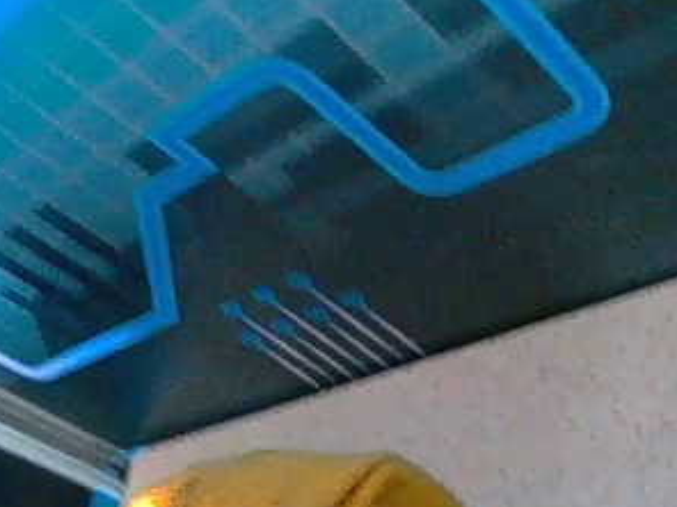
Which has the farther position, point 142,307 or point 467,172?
point 142,307

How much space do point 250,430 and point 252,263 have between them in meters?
0.227

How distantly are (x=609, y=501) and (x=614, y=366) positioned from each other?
0.087 meters

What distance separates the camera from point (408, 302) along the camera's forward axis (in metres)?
0.665

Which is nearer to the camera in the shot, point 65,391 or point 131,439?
point 65,391

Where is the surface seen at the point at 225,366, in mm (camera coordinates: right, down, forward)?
(-99, 98, 775)

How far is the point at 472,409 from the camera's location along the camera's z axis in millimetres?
656

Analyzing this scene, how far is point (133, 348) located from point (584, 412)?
377 millimetres

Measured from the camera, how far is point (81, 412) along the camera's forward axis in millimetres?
895

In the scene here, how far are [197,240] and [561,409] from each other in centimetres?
26.9

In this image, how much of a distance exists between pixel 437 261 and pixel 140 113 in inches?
8.85

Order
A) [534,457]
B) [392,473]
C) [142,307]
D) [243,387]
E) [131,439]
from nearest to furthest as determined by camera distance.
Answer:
[392,473] → [534,457] → [142,307] → [243,387] → [131,439]

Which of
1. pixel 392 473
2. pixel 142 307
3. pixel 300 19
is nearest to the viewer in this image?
pixel 392 473

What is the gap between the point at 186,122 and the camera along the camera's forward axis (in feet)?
1.774

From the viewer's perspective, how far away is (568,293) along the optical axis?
634mm

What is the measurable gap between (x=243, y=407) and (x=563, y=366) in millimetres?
325

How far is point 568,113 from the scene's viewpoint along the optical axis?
50.5 cm

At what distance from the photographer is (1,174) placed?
0.599 meters

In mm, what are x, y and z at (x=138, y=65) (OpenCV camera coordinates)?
(-116, -109, 508)

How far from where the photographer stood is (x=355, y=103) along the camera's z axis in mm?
515

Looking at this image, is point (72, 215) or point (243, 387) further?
point (243, 387)

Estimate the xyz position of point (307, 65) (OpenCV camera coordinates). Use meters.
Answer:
(-0.018, -0.104, 0.496)

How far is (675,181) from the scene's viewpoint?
53.8 cm
